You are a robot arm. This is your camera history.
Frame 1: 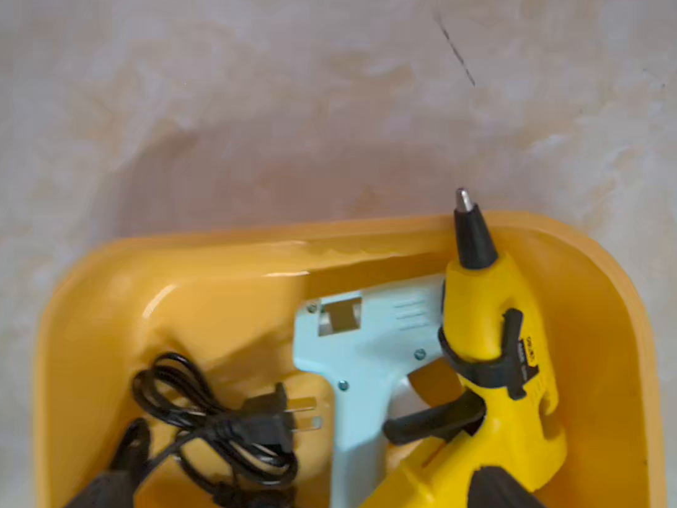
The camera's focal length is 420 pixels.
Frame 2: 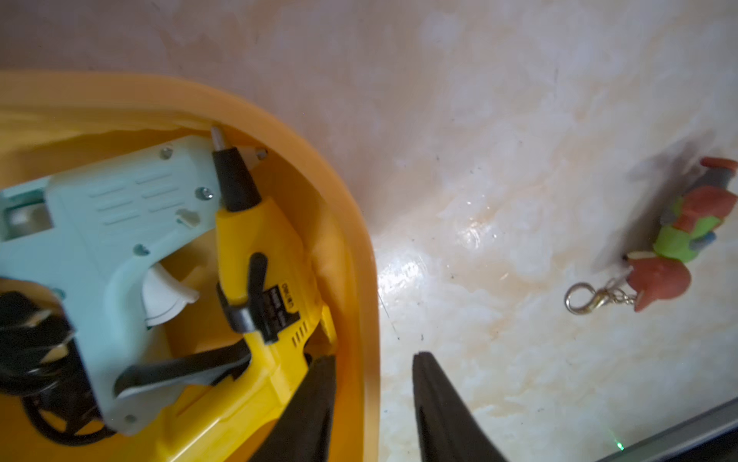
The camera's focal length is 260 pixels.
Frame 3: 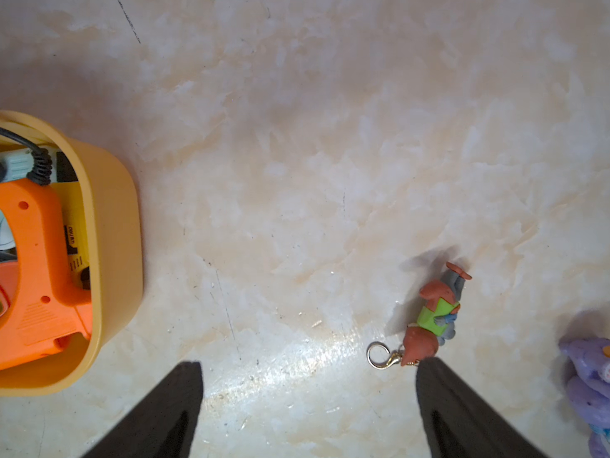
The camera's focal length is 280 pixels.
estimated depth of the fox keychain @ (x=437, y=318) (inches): 8.6
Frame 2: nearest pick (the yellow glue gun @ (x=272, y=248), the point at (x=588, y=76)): yellow glue gun @ (x=272, y=248)
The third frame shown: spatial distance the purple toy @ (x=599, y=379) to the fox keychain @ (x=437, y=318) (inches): 5.0
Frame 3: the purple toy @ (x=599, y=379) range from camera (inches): 8.4
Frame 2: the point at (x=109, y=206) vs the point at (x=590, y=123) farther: point at (x=590, y=123)
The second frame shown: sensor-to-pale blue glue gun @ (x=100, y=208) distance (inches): 3.6
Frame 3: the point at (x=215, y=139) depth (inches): 9.0
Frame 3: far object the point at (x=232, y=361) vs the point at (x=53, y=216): point at (x=232, y=361)
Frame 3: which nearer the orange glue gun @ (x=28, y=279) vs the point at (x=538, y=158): orange glue gun @ (x=28, y=279)
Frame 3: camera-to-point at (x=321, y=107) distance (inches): 8.8
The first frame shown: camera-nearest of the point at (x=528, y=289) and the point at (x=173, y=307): point at (x=528, y=289)
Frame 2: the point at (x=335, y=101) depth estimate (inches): 4.8
